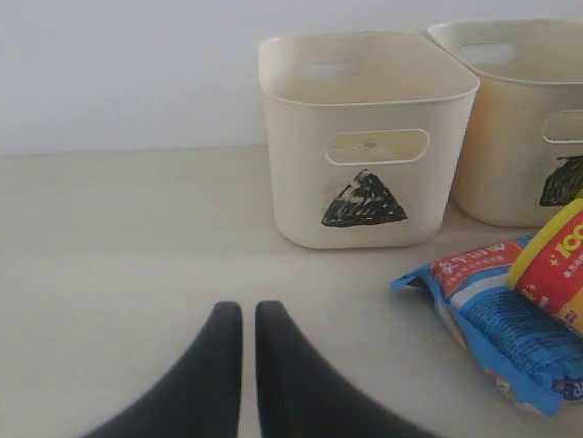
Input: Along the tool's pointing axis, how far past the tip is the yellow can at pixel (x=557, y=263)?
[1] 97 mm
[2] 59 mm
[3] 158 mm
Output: 3
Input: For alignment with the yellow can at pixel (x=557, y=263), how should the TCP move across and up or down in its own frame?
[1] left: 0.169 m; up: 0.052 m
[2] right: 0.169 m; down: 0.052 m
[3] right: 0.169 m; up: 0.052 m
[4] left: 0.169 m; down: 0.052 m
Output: 2
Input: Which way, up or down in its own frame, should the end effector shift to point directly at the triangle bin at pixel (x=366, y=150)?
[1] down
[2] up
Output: 1
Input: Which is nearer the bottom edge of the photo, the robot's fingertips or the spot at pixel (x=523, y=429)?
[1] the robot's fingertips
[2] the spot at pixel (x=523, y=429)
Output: 2
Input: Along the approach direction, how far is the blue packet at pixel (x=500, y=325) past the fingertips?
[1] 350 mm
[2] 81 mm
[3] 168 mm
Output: 3
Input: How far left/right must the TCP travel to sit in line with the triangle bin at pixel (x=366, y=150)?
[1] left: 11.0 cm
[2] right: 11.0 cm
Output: 2
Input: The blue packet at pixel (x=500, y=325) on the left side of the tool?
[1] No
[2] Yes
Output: 1
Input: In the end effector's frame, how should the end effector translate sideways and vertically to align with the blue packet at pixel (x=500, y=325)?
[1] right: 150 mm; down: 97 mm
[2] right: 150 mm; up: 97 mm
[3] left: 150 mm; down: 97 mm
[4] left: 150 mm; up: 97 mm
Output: 1
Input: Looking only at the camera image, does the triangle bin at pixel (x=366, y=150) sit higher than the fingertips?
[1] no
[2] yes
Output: 2
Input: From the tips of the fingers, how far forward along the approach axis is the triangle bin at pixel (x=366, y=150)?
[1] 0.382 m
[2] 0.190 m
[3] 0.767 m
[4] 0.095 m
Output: 1
